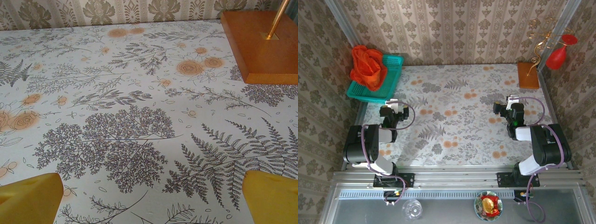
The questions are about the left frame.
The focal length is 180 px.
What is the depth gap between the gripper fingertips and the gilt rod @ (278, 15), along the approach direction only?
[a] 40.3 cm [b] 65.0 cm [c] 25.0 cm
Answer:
c
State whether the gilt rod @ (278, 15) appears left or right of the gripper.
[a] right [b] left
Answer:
a
